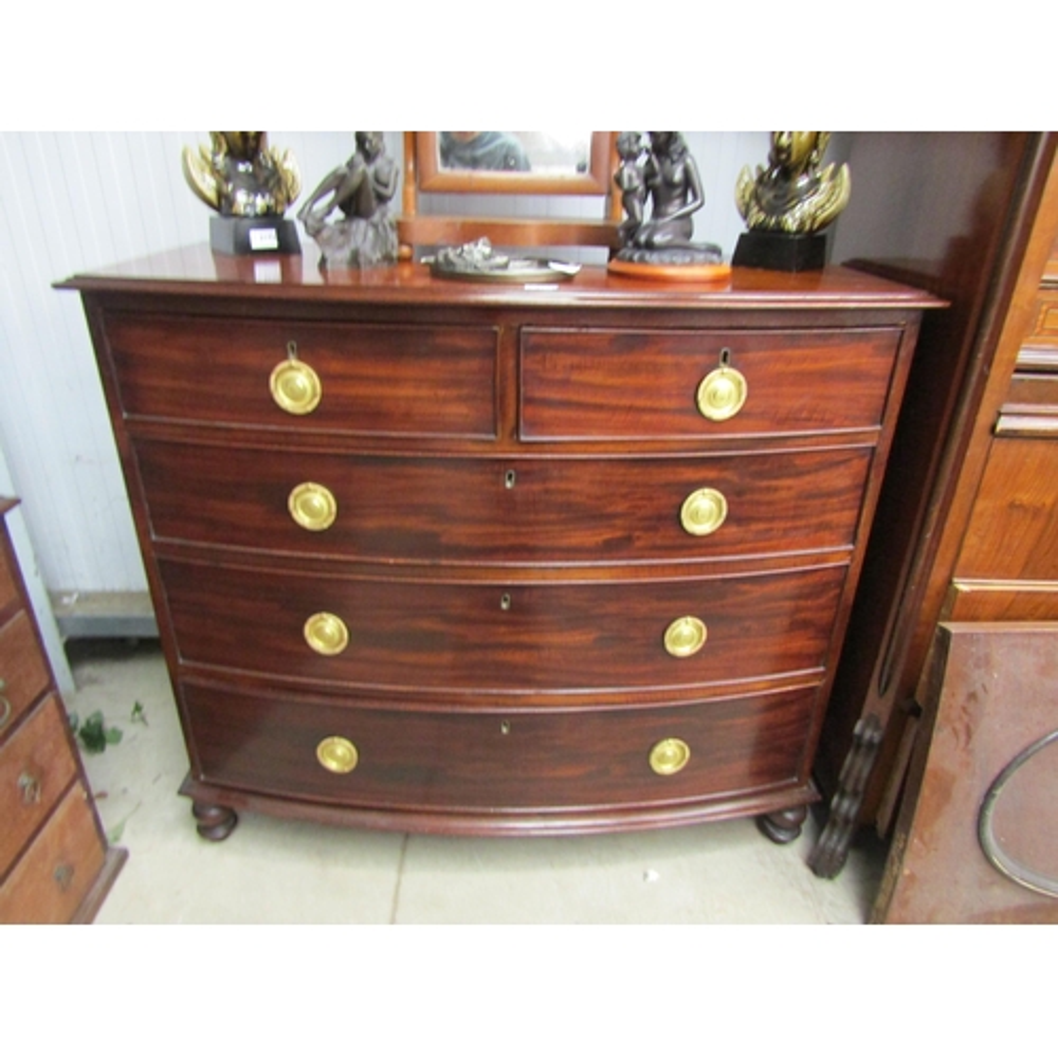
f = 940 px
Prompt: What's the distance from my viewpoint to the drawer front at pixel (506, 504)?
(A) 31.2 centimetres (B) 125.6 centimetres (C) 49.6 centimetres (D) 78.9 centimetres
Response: B

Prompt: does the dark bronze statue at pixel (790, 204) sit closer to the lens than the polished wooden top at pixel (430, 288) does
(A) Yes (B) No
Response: B

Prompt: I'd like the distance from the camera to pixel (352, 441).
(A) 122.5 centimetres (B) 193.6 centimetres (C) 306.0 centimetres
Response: A

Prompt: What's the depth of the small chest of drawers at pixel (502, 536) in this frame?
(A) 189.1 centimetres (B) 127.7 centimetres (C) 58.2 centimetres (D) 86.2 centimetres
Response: B

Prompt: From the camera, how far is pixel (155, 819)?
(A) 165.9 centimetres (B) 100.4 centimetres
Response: A

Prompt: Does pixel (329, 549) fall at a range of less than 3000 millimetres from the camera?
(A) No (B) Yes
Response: B

